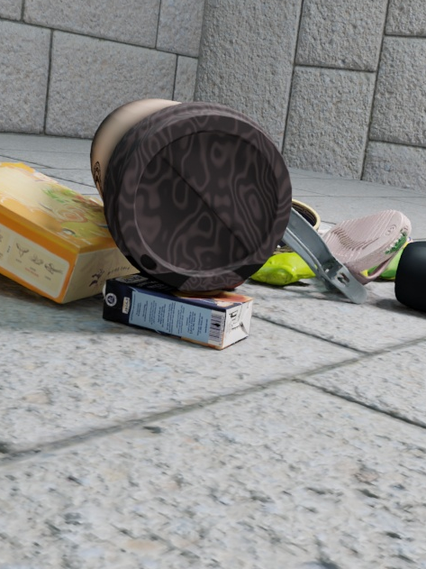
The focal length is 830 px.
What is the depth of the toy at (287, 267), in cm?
105.7
